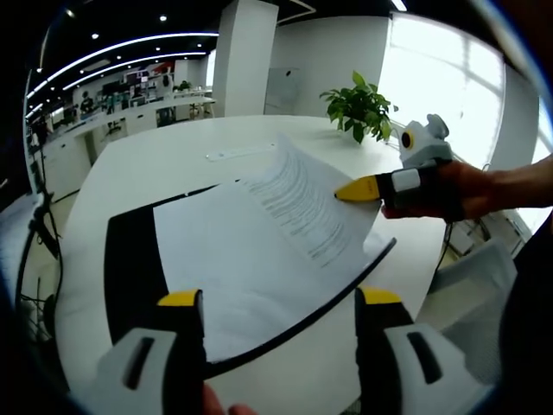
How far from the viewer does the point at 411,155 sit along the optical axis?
188 mm

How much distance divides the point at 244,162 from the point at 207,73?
22.496ft

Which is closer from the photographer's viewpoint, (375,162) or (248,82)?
(375,162)

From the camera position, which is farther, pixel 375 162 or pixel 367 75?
pixel 367 75

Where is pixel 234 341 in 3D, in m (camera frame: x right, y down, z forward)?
(-0.047, 0.142, 0.152)

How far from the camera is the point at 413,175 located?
0.496 feet

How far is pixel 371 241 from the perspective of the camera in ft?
0.924

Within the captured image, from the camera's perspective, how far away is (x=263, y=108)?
2.806m

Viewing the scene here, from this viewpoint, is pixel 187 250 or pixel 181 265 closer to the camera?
pixel 181 265

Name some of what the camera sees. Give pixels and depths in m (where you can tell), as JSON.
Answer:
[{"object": "raised page", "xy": [302, 198]}, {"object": "potted plant", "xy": [359, 103], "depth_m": 0.730}, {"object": "folder", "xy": [130, 259], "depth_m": 0.201}]

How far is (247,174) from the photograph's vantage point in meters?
0.434

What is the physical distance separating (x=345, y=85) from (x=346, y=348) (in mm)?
2869

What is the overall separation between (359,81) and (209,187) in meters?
0.896

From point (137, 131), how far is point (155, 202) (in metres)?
2.061

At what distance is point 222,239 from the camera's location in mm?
261

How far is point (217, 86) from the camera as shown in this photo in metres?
2.346

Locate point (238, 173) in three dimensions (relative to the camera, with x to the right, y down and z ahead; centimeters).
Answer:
(-9.8, -8.4, 43.2)

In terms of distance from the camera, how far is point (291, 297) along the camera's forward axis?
201 mm
